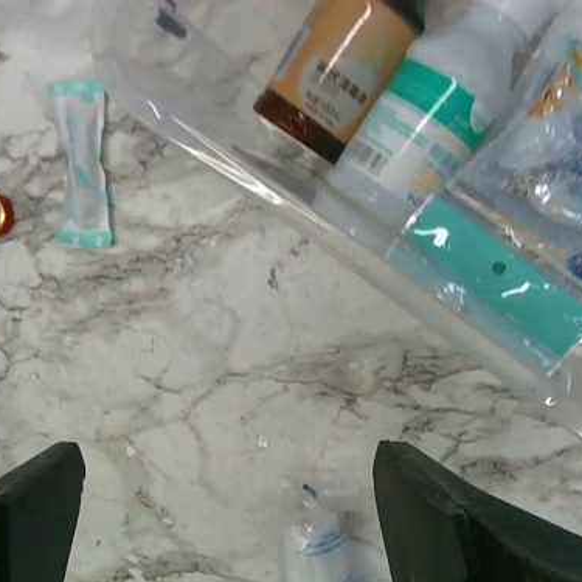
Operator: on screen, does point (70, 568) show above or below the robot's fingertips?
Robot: Below
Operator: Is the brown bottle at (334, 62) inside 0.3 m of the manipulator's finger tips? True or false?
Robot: True
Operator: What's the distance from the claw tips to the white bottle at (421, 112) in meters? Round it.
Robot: 0.16 m
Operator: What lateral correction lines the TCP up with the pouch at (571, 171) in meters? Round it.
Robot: Right by 0.12 m
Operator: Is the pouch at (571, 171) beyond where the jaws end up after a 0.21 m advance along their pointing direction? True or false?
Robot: False
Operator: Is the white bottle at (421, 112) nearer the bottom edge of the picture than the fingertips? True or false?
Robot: False
